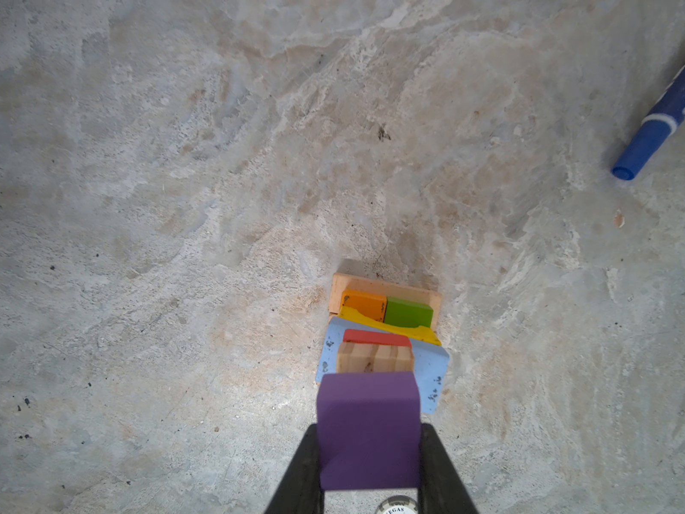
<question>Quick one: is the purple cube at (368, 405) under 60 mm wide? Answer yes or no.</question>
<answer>yes</answer>
